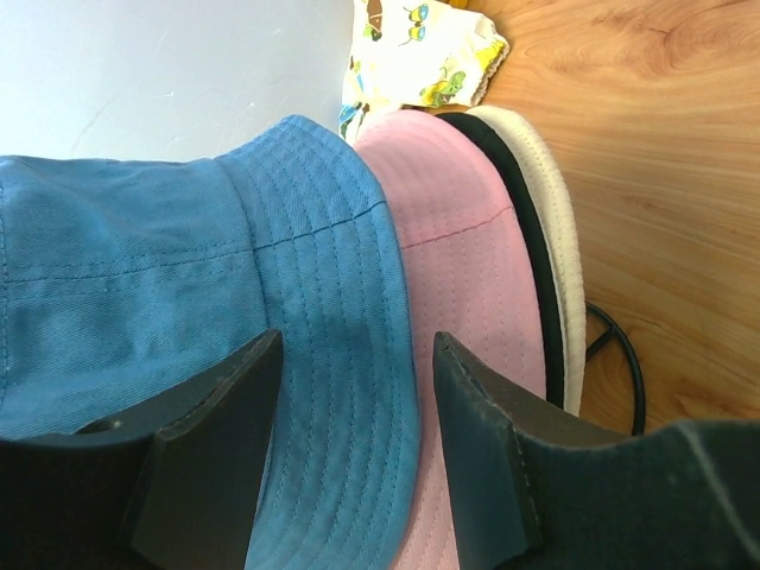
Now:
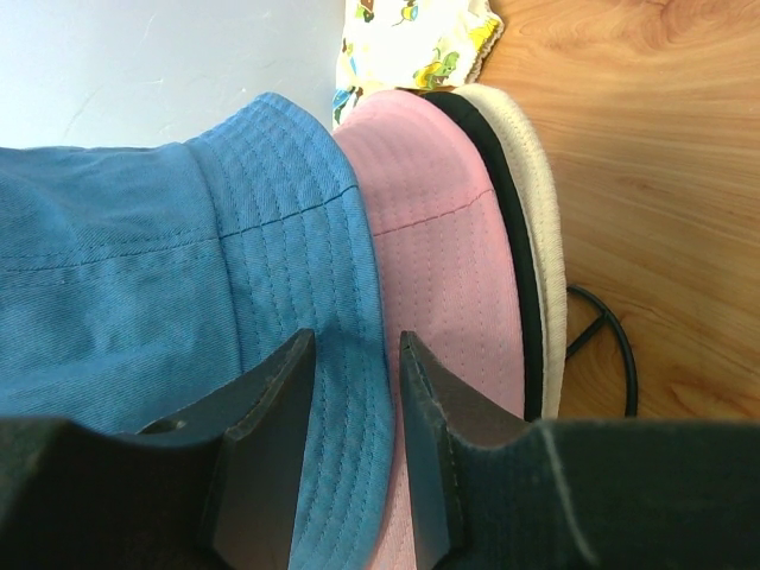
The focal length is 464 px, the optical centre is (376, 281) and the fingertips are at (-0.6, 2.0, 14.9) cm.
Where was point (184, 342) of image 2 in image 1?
[220, 349]
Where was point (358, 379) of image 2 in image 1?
[385, 386]
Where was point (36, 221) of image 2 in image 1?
[80, 231]
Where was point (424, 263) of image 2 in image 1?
[448, 275]
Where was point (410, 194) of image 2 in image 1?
[433, 210]
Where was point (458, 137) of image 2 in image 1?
[477, 156]
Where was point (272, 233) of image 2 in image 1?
[304, 246]
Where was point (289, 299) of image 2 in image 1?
[320, 309]
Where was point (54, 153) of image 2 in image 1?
[91, 165]
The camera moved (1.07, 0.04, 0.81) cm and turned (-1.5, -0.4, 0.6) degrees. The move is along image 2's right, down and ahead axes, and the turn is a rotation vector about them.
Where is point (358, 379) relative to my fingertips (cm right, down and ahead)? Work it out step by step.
Same point in image 1: (385, 386)
Lens distortion: small
Without the rotation = (385, 386) rotated by (1.5, 0.4, -0.6) degrees = (389, 373)
Parallax in x = 389 - 358 = 31 px
Pixels from centre = 389 - 376 = 13 px
Depth = (focal length * move right - pixels from centre * move ahead) / parallax = (464 * 1.07 - 13 * 0.81) / 31 = (496.48 - 10.53) / 31 = 485.95 / 31 = 15.7 cm
Right of the camera = (x - centre x) * depth / focal length = (358 - 376) * 15.7 / 464 = -0.6 cm
Down from the camera = (y - centre y) * depth / focal length = (379 - 281) * 15.7 / 464 = 3.3 cm
From the fingertips = (right, down, depth) - fingertips = (-0.6, 3.3, 15.7) - (-0.6, 2.0, 14.9) = (0.0, 1.3, 0.8) cm
Between the fingers? maybe
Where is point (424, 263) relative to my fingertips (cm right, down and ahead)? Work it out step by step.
Same point in image 1: (448, 275)
Lens distortion: small
Without the rotation = (448, 275) rotated by (1.5, 0.4, -0.6) degrees = (451, 262)
Parallax in x = 451 - 424 = 27 px
Pixels from centre = 451 - 376 = 75 px
Depth = (focal length * move right - pixels from centre * move ahead) / parallax = (464 * 1.07 - 75 * 0.81) / 27 = (496.48 - 60.75) / 27 = 435.73 / 27 = 16.1 cm
Right of the camera = (x - centre x) * depth / focal length = (424 - 376) * 16.1 / 464 = 1.7 cm
Down from the camera = (y - centre y) * depth / focal length = (263 - 281) * 16.1 / 464 = -0.6 cm
From the fingertips = (right, down, depth) - fingertips = (1.7, -0.6, 16.1) - (-0.6, 2.0, 14.9) = (2.3, -2.6, 1.2) cm
Between the fingers? no
